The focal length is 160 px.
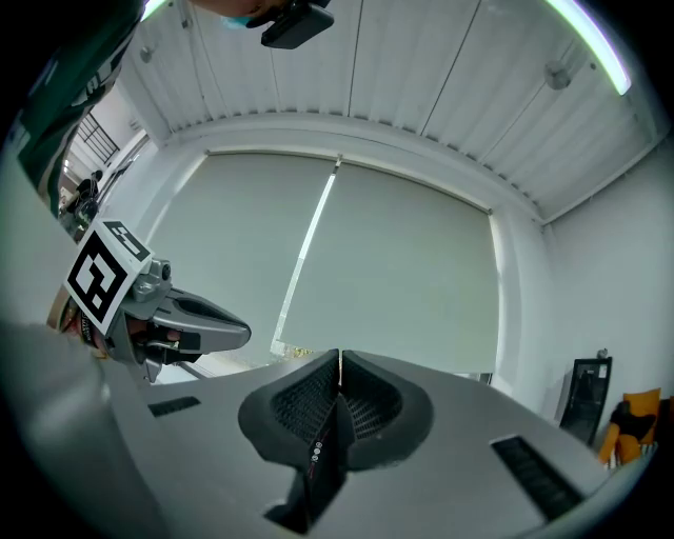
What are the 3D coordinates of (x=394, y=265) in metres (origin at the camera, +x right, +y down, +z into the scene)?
(0.447, -0.021, 1.253)

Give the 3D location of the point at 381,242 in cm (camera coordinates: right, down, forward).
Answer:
(35.8, -21.8, 130.9)

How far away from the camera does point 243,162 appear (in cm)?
156.0

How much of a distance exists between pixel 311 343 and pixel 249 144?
2.295 metres

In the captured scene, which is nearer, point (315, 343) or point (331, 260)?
point (315, 343)

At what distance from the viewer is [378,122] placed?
1389mm

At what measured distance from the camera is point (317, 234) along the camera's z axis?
4.241 ft

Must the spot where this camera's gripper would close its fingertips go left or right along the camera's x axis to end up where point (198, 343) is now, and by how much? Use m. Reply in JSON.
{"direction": "left", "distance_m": 0.117}

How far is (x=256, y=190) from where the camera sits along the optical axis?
1427 millimetres

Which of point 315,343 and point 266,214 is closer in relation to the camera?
point 315,343

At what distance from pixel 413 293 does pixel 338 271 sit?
62.0 centimetres

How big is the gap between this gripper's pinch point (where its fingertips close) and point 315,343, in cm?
105.2

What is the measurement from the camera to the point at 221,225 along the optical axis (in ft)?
4.234

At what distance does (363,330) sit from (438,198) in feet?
5.290

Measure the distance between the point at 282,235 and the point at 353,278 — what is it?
2.247ft

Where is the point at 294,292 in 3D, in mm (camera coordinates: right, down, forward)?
(-330, 175, 1140)

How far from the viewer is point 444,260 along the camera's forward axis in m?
1.308

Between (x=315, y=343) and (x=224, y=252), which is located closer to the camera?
(x=315, y=343)

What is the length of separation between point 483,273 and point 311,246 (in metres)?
1.733

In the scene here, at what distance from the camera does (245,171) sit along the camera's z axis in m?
1.513

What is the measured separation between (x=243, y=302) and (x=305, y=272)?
53.5cm

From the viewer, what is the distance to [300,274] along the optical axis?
1.183 meters

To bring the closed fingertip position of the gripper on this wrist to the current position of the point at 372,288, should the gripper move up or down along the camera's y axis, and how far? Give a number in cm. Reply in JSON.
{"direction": "down", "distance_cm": 10.2}

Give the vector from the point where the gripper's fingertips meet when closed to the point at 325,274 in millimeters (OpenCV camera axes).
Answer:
(-94, -9, 1088)

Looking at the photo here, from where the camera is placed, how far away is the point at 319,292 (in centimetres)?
115.0
